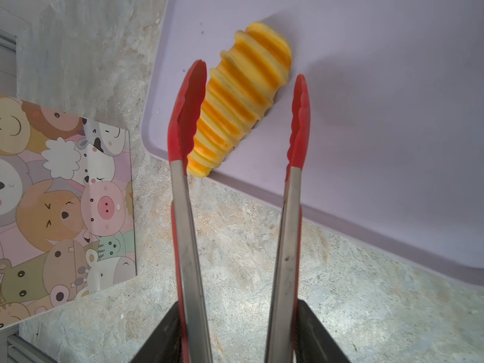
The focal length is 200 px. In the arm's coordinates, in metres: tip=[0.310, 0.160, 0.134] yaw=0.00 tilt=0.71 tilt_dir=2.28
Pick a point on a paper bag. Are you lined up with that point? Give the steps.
Paper bag: at (37, 204)
Going straight down, the gripper lands at: (295, 258)
Offset right in the image ≈ -0.237 m
Offset up in the image ≈ 0.050 m
Image right, in the arm's axes = (cos(yaw), sin(yaw)) = (cos(0.00), sin(0.00)) = (1.000, 0.000)
Image up, in the arm's axes = (-sin(yaw), cos(yaw)) = (0.000, 1.000)
Move = offset right × image right + offset up × image up = -0.237 × (1.000, 0.000) + 0.050 × (0.000, 1.000) = (-0.237, 0.050) m
New position = tip + move = (0.310, 0.160) + (-0.237, 0.050) = (0.073, 0.210) m
Length of the move = √((-0.237)² + 0.050²) = 0.242 m
Lined up (within 0.02 m)? 0.242 ≥ 0.02, so no
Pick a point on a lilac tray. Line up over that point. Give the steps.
Lilac tray: at (399, 125)
Going straight down, the gripper lands at: (295, 258)
Offset right in the image ≈ 0.082 m
Offset up in the image ≈ 0.105 m
Image right, in the arm's axes = (cos(yaw), sin(yaw)) = (cos(0.00), sin(0.00)) = (1.000, 0.000)
Image up, in the arm's axes = (-sin(yaw), cos(yaw)) = (0.000, 1.000)
Move = offset right × image right + offset up × image up = 0.082 × (1.000, 0.000) + 0.105 × (0.000, 1.000) = (0.082, 0.105) m
New position = tip + move = (0.310, 0.160) + (0.082, 0.105) = (0.392, 0.265) m
Length of the move = √(0.082² + 0.105²) = 0.133 m
Lined up already (within 0.02 m)? 0.133 ≥ 0.02, so no
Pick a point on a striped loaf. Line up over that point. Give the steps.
Striped loaf: at (242, 100)
Going straight down, the gripper lands at: (295, 258)
Offset right in the image ≈ -0.035 m
Offset up in the image ≈ 0.134 m
Image right, in the arm's axes = (cos(yaw), sin(yaw)) = (cos(0.00), sin(0.00)) = (1.000, 0.000)
Image up, in the arm's axes = (-sin(yaw), cos(yaw)) = (0.000, 1.000)
Move = offset right × image right + offset up × image up = -0.035 × (1.000, 0.000) + 0.134 × (0.000, 1.000) = (-0.035, 0.134) m
New position = tip + move = (0.310, 0.160) + (-0.035, 0.134) = (0.275, 0.294) m
Length of the move = √((-0.035)² + 0.134²) = 0.138 m
Lined up already (within 0.02 m)? 0.138 ≥ 0.02, so no
